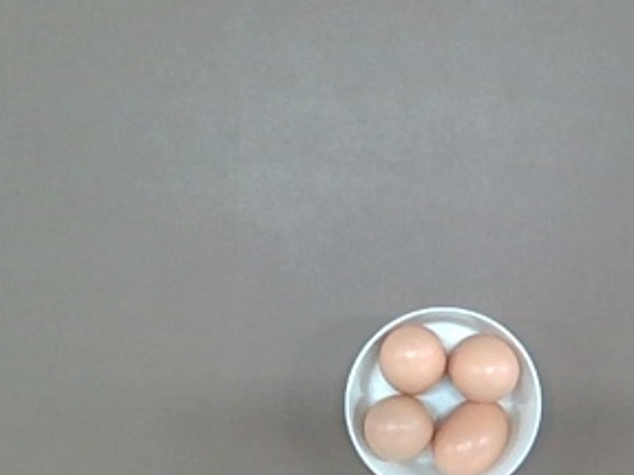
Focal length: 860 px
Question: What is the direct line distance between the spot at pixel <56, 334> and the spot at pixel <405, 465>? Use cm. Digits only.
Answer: 24.7

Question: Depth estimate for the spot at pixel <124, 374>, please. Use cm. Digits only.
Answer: 57.6

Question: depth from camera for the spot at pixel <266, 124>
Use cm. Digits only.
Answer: 57.0

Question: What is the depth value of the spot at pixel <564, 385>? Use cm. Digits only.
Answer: 54.7

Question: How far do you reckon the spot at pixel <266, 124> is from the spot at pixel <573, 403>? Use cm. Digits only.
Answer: 27.1

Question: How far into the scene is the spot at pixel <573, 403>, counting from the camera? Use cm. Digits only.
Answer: 54.7

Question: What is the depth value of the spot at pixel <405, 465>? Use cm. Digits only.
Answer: 52.0

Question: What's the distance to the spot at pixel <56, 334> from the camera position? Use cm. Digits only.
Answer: 58.1

